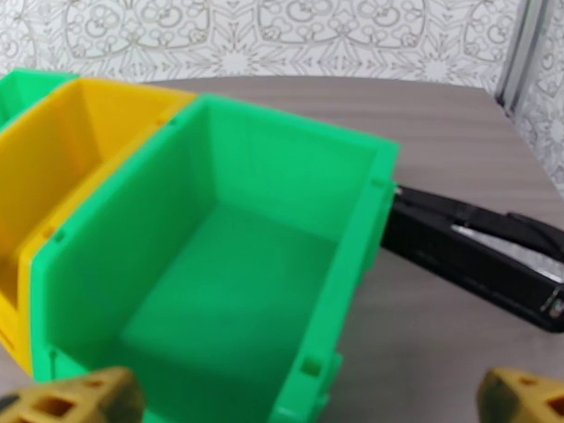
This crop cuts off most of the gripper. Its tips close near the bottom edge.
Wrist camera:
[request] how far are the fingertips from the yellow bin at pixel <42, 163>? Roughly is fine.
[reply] 25 cm
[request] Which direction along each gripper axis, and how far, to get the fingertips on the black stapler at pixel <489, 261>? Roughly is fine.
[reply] Right 10 cm, down 4 cm and forward 11 cm
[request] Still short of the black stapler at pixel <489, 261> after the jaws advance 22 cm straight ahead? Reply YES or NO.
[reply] NO
